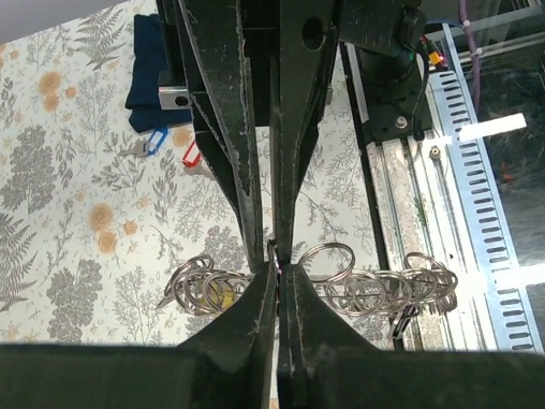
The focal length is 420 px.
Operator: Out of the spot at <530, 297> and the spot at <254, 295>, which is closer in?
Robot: the spot at <254, 295>
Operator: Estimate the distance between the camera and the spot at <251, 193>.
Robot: 14.2 cm
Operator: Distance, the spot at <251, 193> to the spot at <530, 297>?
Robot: 38.4 cm
